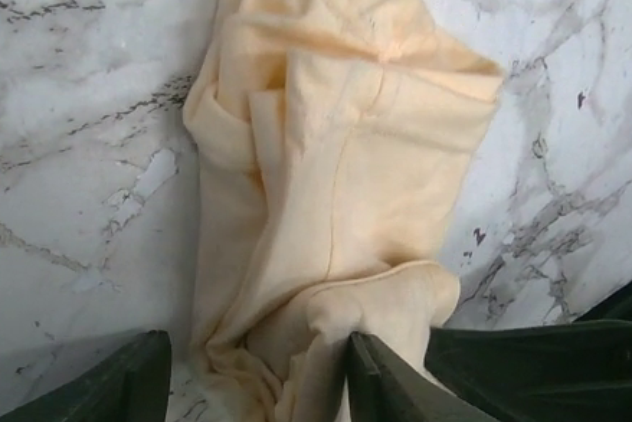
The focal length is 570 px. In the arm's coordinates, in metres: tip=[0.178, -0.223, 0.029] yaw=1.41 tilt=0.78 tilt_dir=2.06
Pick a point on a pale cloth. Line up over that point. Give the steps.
Pale cloth: at (340, 113)
Spot straight below the gripper: (257, 346)
Error right in the picture ~ 0.021 m
Error up in the picture ~ 0.059 m
Picture right, in the arm's axes = (cos(yaw), sin(yaw)) = (cos(1.41), sin(1.41)) = (0.160, 0.987)
Picture up, in the arm's axes = (-sin(yaw), cos(yaw)) = (-0.987, 0.160)
Move = error right * picture right + error up * picture up = 0.021 * (0.160, 0.987) + 0.059 * (-0.987, 0.160) = (-0.055, 0.030) m
Target = tip + move = (0.178, -0.223) + (-0.055, 0.030) = (0.123, -0.193) m
Distance to move = sqrt((-0.055)**2 + 0.030**2) = 0.063 m
Lined up before the move (within 0.02 m)? 0.063 >= 0.02, so no
